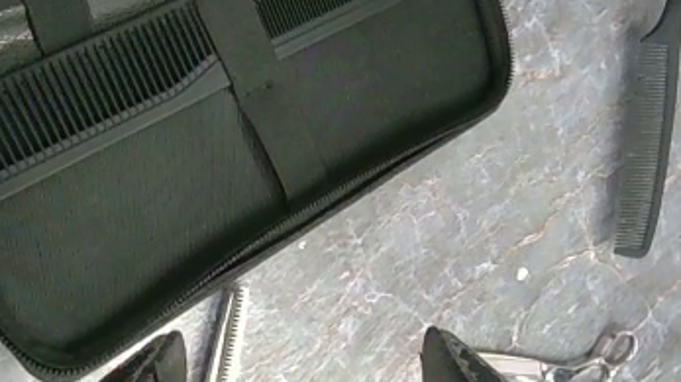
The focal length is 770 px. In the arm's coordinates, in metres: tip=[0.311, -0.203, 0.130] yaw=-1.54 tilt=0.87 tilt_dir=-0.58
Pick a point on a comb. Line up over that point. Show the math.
Comb: at (650, 116)
Going straight down, the gripper lands at: (103, 253)
Offset right in the image ≈ 0.312 m
Offset up in the image ≈ 0.035 m
Image right, in the arm's axes = (cos(yaw), sin(yaw)) = (cos(-1.54), sin(-1.54)) = (0.031, -1.000)
Image up, in the arm's axes = (-sin(yaw), cos(yaw)) = (1.000, 0.031)
Move = offset right · image right + offset up · image up = 0.312 · (0.031, -1.000) + 0.035 · (1.000, 0.031) = (0.045, -0.311) m
Goal = tip + move = (0.311, -0.203) + (0.045, -0.311) = (0.356, -0.514) m
Length of the move = √(0.045² + (-0.311)²) = 0.314 m
Lined up to begin with (within 0.02 m)? 0.314 ≥ 0.02, so no
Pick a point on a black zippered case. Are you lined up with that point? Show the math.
Black zippered case: at (140, 22)
Going straight down, the gripper lands at: (103, 253)
Offset right in the image ≈ 0.015 m
Offset up in the image ≈ 0.070 m
Image right, in the arm's axes = (cos(yaw), sin(yaw)) = (cos(-1.54), sin(-1.54)) = (0.031, -1.000)
Image up, in the arm's axes = (-sin(yaw), cos(yaw)) = (1.000, 0.031)
Move = offset right · image right + offset up · image up = 0.015 · (0.031, -1.000) + 0.070 · (1.000, 0.031) = (0.070, -0.013) m
Goal = tip + move = (0.311, -0.203) + (0.070, -0.013) = (0.381, -0.216) m
Length of the move = √(0.070² + (-0.013)²) = 0.071 m
Lined up (within 0.02 m)? 0.071 ≥ 0.02, so no
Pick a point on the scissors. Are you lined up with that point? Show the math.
Scissors: at (589, 375)
Going straight down, the gripper lands at: (103, 253)
Offset right in the image ≈ 0.281 m
Offset up in the image ≈ -0.108 m
Image right, in the arm's axes = (cos(yaw), sin(yaw)) = (cos(-1.54), sin(-1.54)) = (0.031, -1.000)
Image up, in the arm's axes = (-sin(yaw), cos(yaw)) = (1.000, 0.031)
Move = offset right · image right + offset up · image up = 0.281 · (0.031, -1.000) + (-0.108) · (1.000, 0.031) = (-0.099, -0.284) m
Goal = tip + move = (0.311, -0.203) + (-0.099, -0.284) = (0.212, -0.487) m
Length of the move = √((-0.099)² + (-0.284)²) = 0.301 m
Lined up (within 0.02 m)? 0.301 ≥ 0.02, so no
